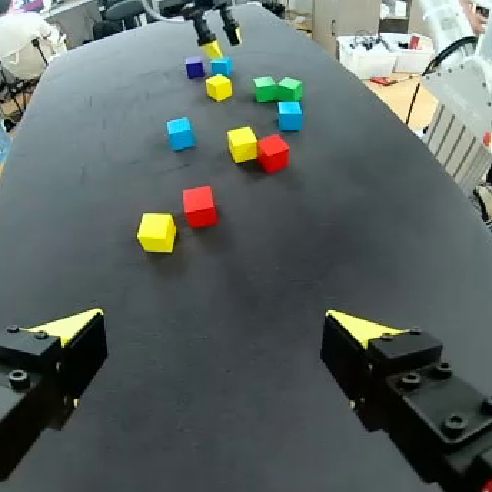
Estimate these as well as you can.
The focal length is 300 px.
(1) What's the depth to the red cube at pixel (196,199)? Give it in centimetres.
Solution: 31.9 centimetres
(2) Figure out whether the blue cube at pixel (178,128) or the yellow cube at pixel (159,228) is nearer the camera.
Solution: The yellow cube
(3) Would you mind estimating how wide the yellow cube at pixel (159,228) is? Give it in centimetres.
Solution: 3.8 centimetres
